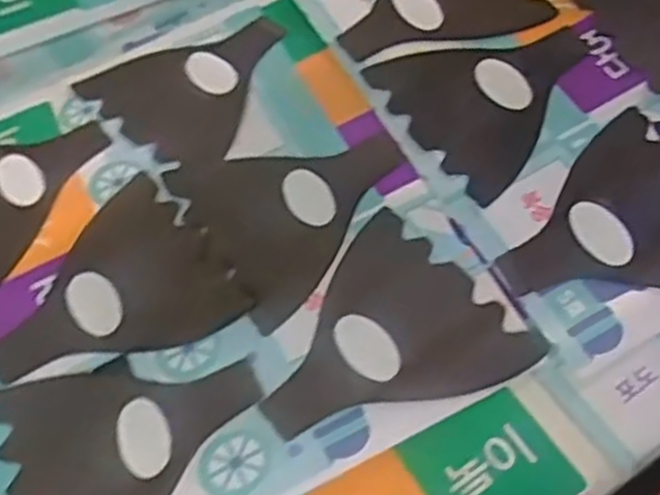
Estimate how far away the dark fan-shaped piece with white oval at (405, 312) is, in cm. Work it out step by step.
Opposite edges: (429, 246), (276, 430)
Real span ≈ 14.1 cm
Apparent span = √((429 - 276)² + (430 - 246)²) = 239 px
Focal length ≈ 820 px
Distance from the camera = focal length × real span / apparent span = 820 × 14.1 / 239 = 48.4 cm
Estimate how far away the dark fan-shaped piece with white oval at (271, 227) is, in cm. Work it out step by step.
Opposite edges: (216, 256), (389, 138)
Real span ≈ 14.1 cm
Apparent span = √((389 - 216)² + (256 - 138)²) = 209 px
Distance from the camera = focal length × real span / apparent span = 820 × 14.1 / 209 = 55.3 cm
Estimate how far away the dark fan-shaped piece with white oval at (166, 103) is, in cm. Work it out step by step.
Opposite edges: (78, 96), (283, 31)
Real span ≈ 16.1 cm
Apparent span = √((283 - 78)² + (96 - 31)²) = 215 px
Distance from the camera = focal length × real span / apparent span = 820 × 16.1 / 215 = 61.4 cm
